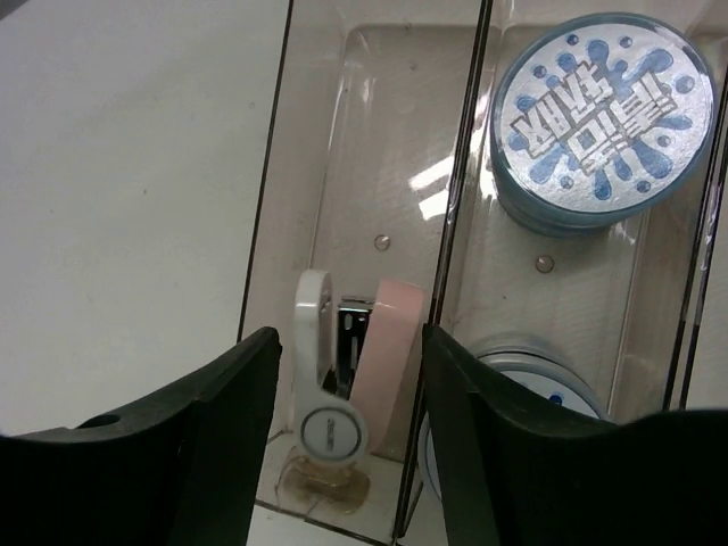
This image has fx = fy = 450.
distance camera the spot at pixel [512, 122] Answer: Approximately 0.142 m.
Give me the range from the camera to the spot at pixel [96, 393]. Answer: Approximately 0.277 m.
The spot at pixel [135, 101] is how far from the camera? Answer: Approximately 0.275 m.
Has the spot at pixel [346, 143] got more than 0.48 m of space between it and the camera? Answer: No.
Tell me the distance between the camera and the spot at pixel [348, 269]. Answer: Approximately 0.234 m.
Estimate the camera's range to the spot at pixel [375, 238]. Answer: Approximately 0.230 m.
